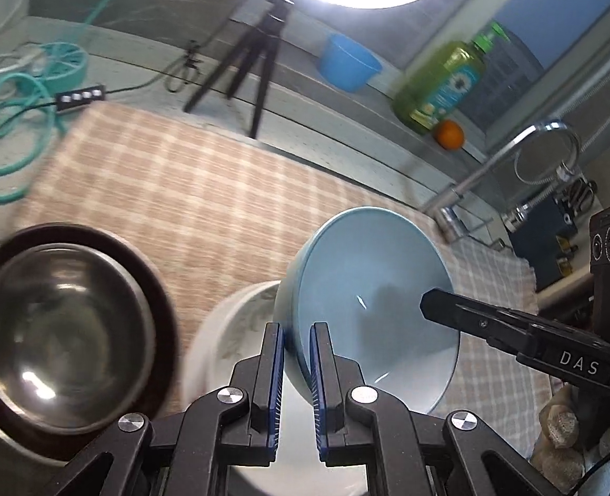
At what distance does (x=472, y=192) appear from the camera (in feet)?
2.32

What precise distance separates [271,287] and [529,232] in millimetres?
759

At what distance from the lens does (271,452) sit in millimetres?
66

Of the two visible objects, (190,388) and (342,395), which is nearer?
(342,395)

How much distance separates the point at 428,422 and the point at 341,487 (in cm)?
17.6

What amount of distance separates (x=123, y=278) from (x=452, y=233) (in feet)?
1.63

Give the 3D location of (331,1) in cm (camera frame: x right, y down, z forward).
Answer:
(3.3, -28.6, 29.4)

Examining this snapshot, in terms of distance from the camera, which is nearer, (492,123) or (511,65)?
(511,65)

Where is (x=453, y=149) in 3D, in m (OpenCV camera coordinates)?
(0.326, -0.215, 0.629)

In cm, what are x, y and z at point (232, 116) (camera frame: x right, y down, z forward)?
(-11.0, -20.0, 45.5)

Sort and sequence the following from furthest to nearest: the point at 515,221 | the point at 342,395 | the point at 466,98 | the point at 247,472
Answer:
the point at 466,98 > the point at 515,221 > the point at 247,472 > the point at 342,395

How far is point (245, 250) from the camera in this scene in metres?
0.31

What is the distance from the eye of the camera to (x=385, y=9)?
0.48 m

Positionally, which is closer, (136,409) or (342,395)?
(342,395)

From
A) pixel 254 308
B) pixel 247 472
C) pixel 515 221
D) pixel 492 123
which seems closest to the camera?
pixel 247 472

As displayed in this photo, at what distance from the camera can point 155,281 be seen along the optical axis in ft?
0.59

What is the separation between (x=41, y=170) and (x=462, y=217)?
31.16 inches

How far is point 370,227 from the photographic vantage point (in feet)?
0.55

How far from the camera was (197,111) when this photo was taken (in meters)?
0.42

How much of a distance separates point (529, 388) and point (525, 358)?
56.2 centimetres

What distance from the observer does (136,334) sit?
0.539ft

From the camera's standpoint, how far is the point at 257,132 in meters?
0.45

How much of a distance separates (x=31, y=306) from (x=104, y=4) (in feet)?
1.20
